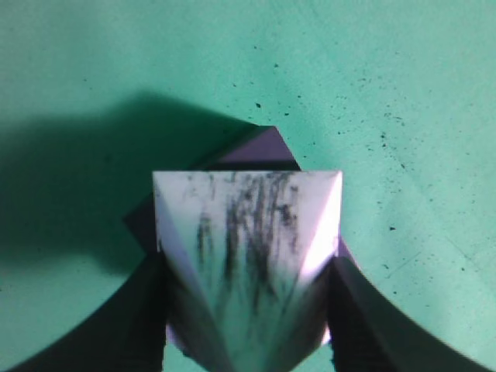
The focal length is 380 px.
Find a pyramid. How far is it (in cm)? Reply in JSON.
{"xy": [249, 238], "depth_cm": 10.0}
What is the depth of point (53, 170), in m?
0.183
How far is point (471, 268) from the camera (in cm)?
21.5
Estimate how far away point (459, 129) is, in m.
0.204
